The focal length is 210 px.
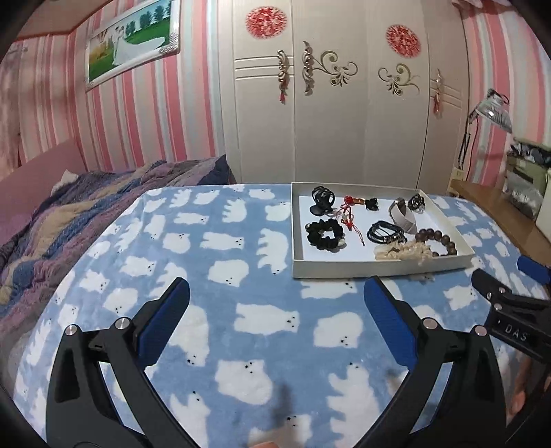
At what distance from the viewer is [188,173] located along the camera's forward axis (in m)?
1.264

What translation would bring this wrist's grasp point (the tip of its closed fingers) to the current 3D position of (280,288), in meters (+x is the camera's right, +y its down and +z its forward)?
(0.007, 0.055, 0.138)

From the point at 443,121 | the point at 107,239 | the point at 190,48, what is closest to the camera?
the point at 107,239

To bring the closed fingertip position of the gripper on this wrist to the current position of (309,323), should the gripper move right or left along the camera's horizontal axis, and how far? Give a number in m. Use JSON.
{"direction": "right", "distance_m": 0.040}

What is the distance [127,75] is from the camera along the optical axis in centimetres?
133.8

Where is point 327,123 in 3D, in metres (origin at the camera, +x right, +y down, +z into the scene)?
(0.280, -0.524, 1.044)

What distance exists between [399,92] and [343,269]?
1165 millimetres

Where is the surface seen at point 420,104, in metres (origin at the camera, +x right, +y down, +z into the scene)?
(0.842, -0.670, 0.888)

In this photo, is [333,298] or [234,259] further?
[234,259]

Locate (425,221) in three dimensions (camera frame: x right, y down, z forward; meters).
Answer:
(0.331, 0.003, 0.387)

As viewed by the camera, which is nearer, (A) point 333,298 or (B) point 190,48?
(A) point 333,298

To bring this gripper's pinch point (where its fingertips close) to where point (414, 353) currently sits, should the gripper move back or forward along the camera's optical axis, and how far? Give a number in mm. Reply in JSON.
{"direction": "back", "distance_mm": 79}

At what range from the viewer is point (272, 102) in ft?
3.301

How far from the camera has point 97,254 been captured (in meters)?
0.305

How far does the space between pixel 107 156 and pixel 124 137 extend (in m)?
0.385

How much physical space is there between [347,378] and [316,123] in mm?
1129

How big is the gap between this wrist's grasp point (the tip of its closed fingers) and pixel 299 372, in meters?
0.128

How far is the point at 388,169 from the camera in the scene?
1135mm

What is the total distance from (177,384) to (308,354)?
0.471ft

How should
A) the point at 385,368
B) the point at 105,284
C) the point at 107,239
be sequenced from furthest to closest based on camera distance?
the point at 107,239 > the point at 105,284 > the point at 385,368

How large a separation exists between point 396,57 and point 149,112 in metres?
2.043

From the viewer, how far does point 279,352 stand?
194mm

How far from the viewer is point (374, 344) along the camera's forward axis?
0.191 metres

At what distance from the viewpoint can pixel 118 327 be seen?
0.189 feet

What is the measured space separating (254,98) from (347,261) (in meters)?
1.041

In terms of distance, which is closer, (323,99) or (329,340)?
(329,340)

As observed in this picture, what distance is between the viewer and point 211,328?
216 millimetres
